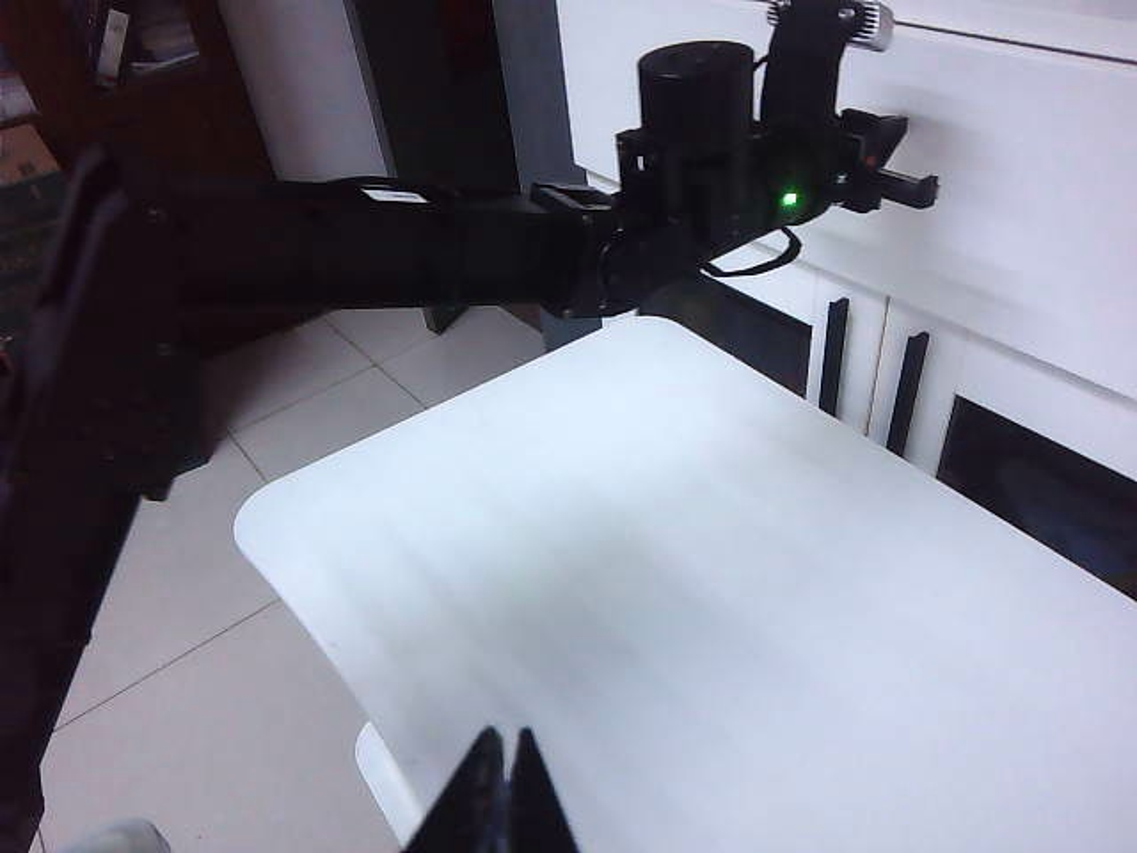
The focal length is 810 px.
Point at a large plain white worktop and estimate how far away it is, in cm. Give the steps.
Position in the image: (711, 569)
Endpoints: (269, 584), (1104, 584)
Apparent size = 1104 − 269 = 835 px
Real size ≈ 59.9 cm
Distance = focal length × real size / apparent size = 810 × 59.9 / 835 = 58.1 cm
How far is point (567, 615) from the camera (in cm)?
57.2
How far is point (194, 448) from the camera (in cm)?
210.8
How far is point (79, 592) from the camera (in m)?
0.353
